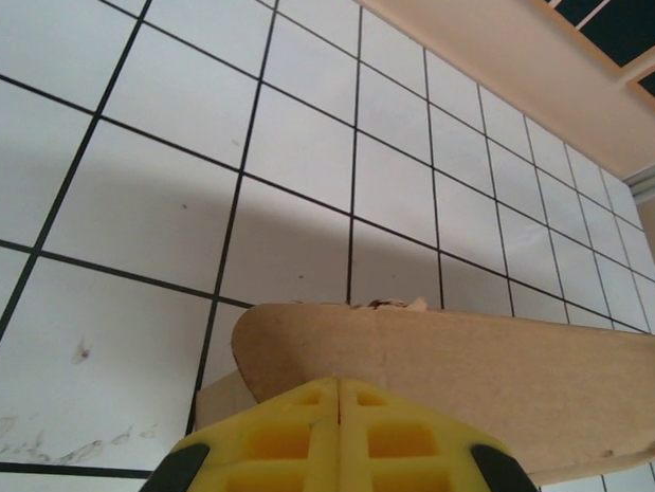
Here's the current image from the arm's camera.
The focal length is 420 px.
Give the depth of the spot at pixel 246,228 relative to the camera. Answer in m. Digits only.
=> 0.296
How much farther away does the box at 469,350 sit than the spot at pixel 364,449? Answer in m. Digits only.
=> 0.074
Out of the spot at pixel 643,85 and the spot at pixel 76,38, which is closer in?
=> spot at pixel 76,38
